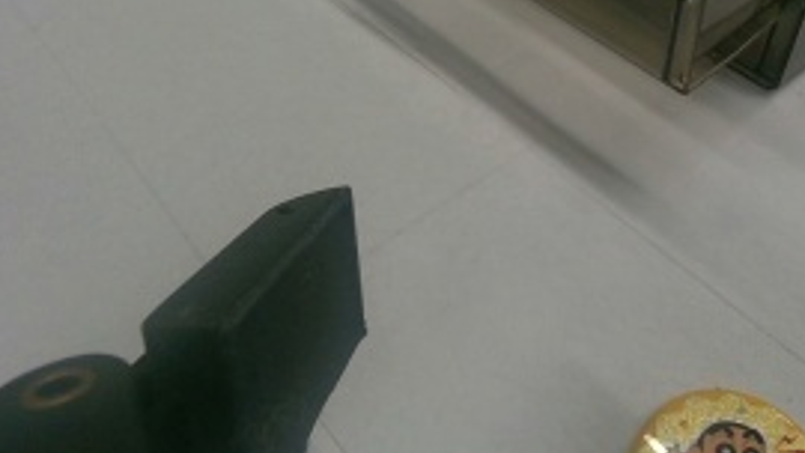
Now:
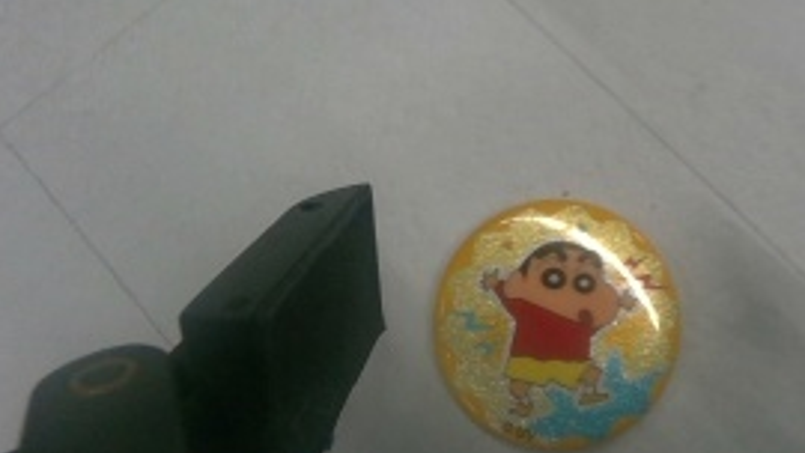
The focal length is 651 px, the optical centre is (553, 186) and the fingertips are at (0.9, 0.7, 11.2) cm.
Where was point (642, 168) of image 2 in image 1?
[776, 368]
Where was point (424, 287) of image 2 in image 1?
out of view
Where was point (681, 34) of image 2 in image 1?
[785, 270]
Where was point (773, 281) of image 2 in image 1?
out of view
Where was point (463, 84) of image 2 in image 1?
[626, 303]
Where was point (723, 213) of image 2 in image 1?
out of view
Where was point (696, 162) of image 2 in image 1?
out of view
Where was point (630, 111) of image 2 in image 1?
[757, 326]
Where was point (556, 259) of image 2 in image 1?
[725, 435]
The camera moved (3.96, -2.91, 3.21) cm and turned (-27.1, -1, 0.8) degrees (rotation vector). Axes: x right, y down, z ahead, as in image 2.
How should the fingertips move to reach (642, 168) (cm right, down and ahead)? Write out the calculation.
Same point in image 1: (776, 368)
Lens distortion: small
With the camera's turn undone = (776, 368) rotated by (27.1, 1, -0.8) degrees = (786, 51)
Shift in x = 786 - 642 = 144 px
Pixels from centre = 786 - 553 = 233 px
Depth = (focal length * move right - pixels from centre * move ahead) / shift = (651 * 3.96 - 233 * 3.21) / 144 = (2577.96 - 747.93) / 144 = 1830.03 / 144 = 12.7 cm
Right of the camera = (x - centre x) * depth / focal length = (642 - 553) * 12.7 / 651 = 1.7 cm
Down from the camera = (y - centre y) * depth / focal length = (168 - 186) * 12.7 / 651 = -0.4 cm
Offset = (right, down, depth) - fingertips = (1.7, -0.4, 12.7) - (0.9, 0.7, 11.2) = (0.8, -1.1, 1.5) cm
Between the fingers? no
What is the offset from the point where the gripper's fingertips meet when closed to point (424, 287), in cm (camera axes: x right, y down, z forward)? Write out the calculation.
Same point in image 1: out of view, so can't triangulate
Estimated depth: about 12.2 cm
Right of the camera = (x - centre x) * depth / focal length = (424 - 553) * 12.2 / 651 = -2.4 cm
Down from the camera = (y - centre y) * depth / focal length = (287 - 186) * 12.2 / 651 = 1.9 cm
Offset = (right, down, depth) - fingertips = (-2.4, 1.9, 12.2) - (0.9, 0.7, 11.2) = (-3.3, 1.2, 1.0) cm
Between the fingers? maybe
